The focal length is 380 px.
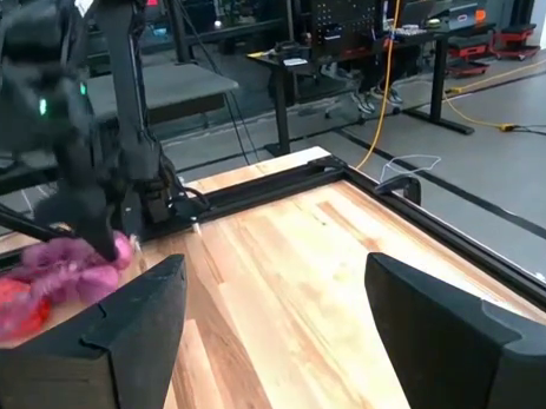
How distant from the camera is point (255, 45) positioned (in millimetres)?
3672

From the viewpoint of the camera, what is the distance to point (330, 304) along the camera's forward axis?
0.48 m

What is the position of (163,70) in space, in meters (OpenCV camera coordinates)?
(-0.399, -0.489, 1.356)

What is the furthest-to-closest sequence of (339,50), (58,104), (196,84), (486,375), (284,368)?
(339,50) → (196,84) → (284,368) → (58,104) → (486,375)

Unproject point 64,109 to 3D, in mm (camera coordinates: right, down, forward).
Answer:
(-187, -86, 327)

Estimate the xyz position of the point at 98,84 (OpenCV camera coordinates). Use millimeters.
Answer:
(-601, -415, 1267)

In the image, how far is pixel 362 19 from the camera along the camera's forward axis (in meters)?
2.39

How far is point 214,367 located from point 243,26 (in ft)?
11.89

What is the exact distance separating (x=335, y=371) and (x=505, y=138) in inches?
122.18

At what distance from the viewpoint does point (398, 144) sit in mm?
3085

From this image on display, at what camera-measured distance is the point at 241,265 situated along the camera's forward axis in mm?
568

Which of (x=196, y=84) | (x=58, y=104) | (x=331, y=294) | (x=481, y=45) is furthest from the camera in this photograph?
(x=481, y=45)

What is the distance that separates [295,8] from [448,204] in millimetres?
2400

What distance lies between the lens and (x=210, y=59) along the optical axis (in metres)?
3.55

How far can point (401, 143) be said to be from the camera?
10.092 feet

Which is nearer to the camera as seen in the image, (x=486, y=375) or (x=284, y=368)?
(x=486, y=375)

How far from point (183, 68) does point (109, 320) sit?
138.2cm

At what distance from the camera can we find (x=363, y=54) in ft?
8.08

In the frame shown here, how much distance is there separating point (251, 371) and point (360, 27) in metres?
2.44

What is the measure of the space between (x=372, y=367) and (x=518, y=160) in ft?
8.94

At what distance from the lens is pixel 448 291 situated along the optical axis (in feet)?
0.27

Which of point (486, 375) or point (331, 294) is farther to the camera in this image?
point (331, 294)

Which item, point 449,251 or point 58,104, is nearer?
point 58,104
